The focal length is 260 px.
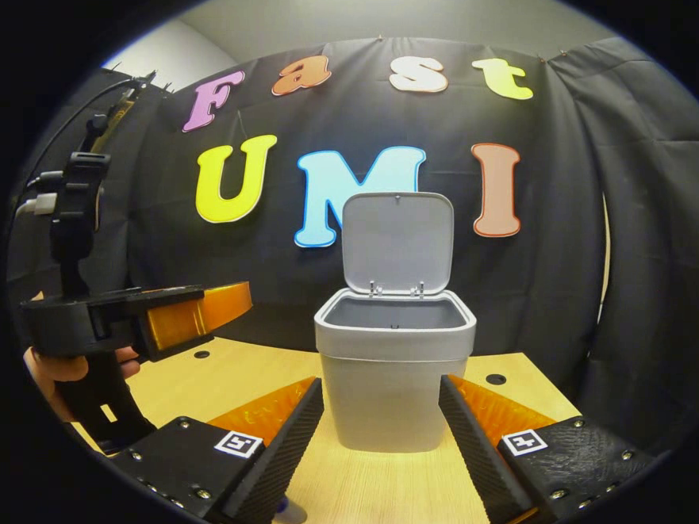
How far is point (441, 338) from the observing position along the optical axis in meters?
0.245

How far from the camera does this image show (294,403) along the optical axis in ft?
0.362

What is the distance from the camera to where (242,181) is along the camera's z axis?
68.0 centimetres

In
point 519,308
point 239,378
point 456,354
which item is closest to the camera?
point 456,354

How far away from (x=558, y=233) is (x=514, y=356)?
0.439 metres

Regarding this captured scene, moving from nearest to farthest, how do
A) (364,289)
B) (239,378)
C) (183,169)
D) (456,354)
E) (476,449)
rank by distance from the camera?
(476,449), (456,354), (364,289), (239,378), (183,169)

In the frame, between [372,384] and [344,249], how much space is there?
0.256 m

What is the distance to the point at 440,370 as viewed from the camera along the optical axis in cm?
25.5

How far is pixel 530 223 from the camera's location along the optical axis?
559mm

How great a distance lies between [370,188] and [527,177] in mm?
445

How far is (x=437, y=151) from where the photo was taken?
57.7 centimetres

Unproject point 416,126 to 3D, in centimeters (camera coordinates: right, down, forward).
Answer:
(16.7, -42.3, 58.1)

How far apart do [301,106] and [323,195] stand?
0.362m

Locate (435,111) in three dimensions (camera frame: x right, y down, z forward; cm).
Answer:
(22.3, -49.1, 56.7)

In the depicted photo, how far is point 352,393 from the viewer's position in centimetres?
28.4

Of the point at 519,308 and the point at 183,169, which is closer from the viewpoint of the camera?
the point at 519,308

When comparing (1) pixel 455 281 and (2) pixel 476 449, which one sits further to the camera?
(1) pixel 455 281

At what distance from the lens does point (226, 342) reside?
2.466 ft

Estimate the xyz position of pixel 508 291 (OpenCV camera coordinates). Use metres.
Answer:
(0.434, 0.089, 0.595)

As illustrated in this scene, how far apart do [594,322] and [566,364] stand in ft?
0.618

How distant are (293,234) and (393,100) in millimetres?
529

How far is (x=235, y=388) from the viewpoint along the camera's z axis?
0.484 metres

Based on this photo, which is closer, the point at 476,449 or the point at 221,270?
the point at 476,449
